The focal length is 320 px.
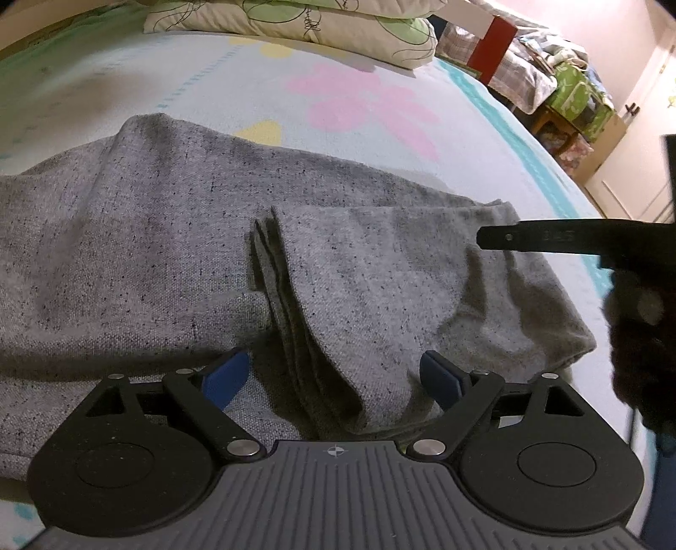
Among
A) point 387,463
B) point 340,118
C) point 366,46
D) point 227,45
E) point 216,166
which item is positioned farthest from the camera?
point 366,46

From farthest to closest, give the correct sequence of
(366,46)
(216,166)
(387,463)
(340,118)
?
(366,46) → (340,118) → (216,166) → (387,463)

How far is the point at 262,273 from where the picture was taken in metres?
0.152

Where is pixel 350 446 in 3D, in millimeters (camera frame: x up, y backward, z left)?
(-36, -62, -3)

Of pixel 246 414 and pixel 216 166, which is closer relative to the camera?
pixel 246 414

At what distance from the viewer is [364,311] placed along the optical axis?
148 mm

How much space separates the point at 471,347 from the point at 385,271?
6.3 centimetres

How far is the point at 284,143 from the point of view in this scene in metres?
0.255

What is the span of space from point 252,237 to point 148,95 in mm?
251

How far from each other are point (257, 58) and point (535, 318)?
498mm

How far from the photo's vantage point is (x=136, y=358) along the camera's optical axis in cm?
11.4

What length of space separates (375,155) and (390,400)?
24.1cm

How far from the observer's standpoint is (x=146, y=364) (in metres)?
0.115

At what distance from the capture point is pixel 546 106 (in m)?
1.241

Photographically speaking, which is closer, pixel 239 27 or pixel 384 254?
pixel 384 254

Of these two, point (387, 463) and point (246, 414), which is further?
point (246, 414)

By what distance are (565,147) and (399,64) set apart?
5.040 ft

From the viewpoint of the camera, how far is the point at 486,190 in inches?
13.06

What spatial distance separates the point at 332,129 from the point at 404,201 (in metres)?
0.140

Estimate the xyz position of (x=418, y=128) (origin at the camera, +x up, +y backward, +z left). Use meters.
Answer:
(0.202, -0.373, -0.108)

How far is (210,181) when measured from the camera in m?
0.179

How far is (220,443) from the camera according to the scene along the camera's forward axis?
0.061 m

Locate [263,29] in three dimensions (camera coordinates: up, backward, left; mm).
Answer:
(509, -472, 150)
